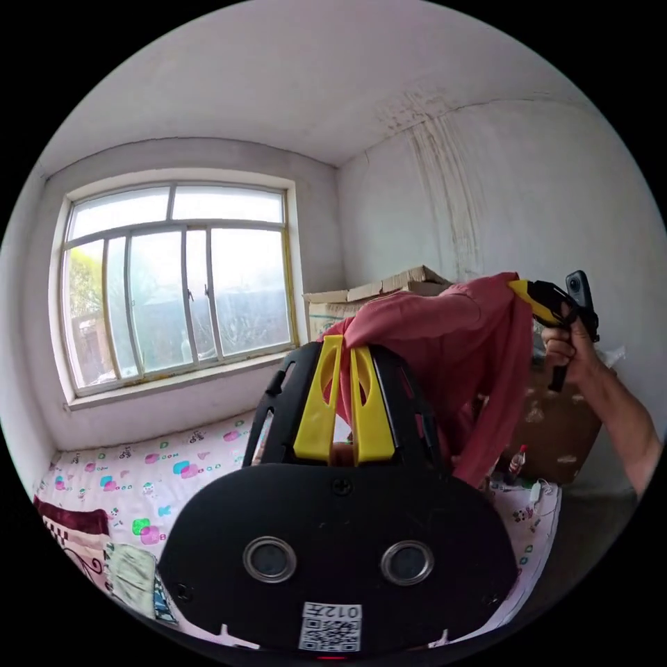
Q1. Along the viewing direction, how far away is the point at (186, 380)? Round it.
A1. 1.3 meters

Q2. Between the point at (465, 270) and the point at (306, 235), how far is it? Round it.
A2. 1.5 meters

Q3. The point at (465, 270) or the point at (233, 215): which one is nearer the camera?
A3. The point at (465, 270)

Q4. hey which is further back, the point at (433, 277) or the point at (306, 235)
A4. The point at (306, 235)

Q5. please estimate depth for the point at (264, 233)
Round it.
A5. 1.7 meters

